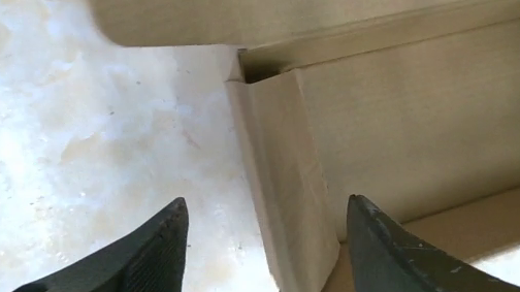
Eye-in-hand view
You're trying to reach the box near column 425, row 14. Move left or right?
right
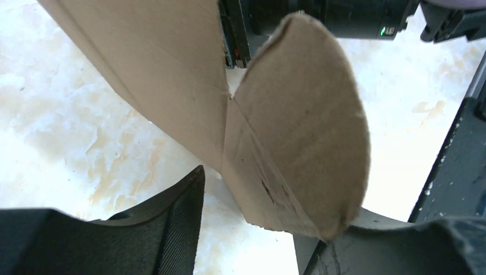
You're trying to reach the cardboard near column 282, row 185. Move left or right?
right
